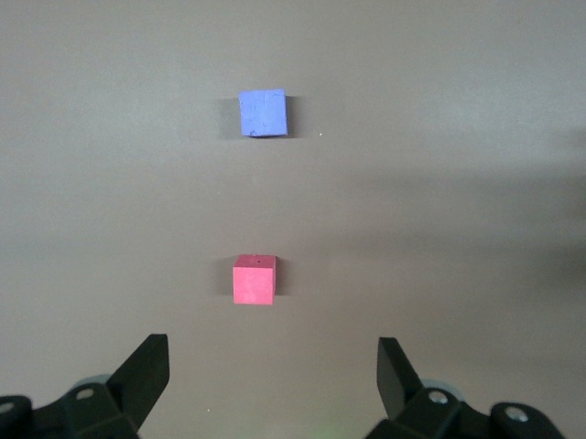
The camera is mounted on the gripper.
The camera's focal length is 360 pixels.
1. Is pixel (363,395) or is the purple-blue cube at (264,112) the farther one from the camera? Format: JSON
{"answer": "pixel (363,395)"}
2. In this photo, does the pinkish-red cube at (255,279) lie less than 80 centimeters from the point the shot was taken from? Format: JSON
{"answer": true}
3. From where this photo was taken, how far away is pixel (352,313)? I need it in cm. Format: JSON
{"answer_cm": 60.6}
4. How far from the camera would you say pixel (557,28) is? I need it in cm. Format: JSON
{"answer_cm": 50.5}
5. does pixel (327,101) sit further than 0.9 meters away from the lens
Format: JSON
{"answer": false}
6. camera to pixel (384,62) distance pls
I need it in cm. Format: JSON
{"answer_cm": 51.8}
